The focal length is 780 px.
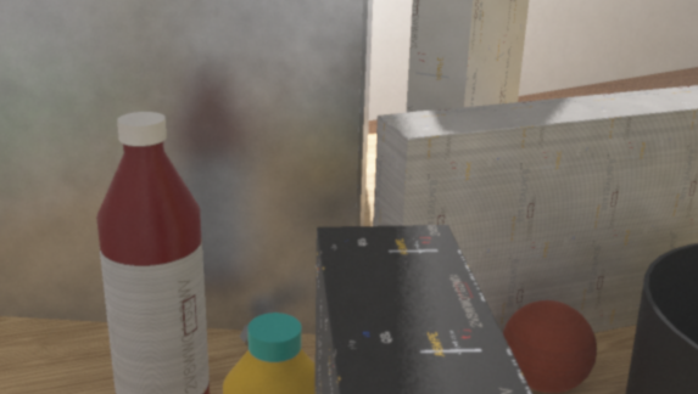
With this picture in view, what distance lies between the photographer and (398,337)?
0.276 meters

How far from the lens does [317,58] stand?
22.34 inches

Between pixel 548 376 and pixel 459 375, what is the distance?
336 millimetres

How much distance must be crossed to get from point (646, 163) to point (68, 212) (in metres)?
0.463

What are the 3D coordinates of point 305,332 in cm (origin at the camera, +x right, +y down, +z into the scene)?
(-3.7, 11.5, 66.2)

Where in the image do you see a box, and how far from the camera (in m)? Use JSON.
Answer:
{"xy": [569, 189], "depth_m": 0.607}

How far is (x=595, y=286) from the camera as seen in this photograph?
657mm

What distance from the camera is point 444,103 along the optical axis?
72.5cm

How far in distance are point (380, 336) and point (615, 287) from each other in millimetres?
444

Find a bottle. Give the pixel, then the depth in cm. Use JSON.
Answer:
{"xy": [154, 282], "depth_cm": 50.0}

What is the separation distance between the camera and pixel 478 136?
56.0 cm

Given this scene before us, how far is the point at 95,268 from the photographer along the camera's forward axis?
25.47 inches

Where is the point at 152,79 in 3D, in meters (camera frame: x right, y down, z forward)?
(-0.148, -0.089, 0.579)

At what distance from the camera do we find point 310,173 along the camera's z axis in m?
0.604

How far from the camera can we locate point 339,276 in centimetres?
31.4

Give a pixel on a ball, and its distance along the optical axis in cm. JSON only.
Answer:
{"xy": [551, 345], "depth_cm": 56.5}
